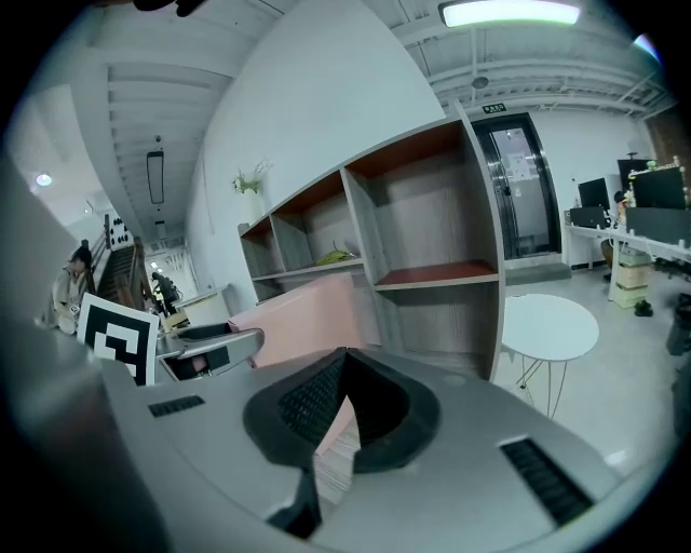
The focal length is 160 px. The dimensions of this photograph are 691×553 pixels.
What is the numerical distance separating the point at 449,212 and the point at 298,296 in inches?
14.67

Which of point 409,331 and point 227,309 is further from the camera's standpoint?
point 227,309

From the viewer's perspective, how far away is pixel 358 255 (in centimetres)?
43.9

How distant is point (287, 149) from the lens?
1.821ft

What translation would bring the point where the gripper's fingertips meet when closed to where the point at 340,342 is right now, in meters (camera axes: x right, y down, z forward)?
(-0.014, 0.083, 0.189)

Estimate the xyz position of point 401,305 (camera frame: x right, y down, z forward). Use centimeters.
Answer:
(14.8, 10.0, 47.1)

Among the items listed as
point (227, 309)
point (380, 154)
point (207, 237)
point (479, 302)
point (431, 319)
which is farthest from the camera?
point (227, 309)

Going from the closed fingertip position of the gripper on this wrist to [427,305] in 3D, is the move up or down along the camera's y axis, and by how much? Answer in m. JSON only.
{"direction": "down", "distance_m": 0.041}

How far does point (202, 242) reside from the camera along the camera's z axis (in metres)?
1.803

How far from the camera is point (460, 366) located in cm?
35.4

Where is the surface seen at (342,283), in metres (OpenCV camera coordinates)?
(-0.017, 0.023, 0.318)

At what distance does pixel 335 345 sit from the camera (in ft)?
0.931

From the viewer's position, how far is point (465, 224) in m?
0.326

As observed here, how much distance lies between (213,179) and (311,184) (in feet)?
4.993

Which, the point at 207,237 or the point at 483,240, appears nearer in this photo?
the point at 483,240

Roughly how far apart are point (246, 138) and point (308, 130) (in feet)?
1.835

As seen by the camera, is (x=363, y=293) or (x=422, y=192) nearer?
(x=422, y=192)

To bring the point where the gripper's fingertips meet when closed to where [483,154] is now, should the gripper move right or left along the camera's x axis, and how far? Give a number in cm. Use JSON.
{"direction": "right", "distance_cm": 21.1}

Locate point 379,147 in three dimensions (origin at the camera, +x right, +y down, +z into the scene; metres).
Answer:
(0.053, -0.234, 0.261)

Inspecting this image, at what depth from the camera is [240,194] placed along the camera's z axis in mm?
849

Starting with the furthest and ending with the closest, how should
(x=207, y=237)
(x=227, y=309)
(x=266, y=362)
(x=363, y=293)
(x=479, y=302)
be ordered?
(x=227, y=309) → (x=207, y=237) → (x=363, y=293) → (x=479, y=302) → (x=266, y=362)

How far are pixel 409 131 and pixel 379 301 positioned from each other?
353 mm

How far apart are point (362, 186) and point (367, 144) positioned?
6.25 inches

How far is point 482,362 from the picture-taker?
1.099 feet

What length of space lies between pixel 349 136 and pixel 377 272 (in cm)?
42.1

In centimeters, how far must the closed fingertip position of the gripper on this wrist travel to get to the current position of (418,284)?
23.6

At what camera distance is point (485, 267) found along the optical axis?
0.268m
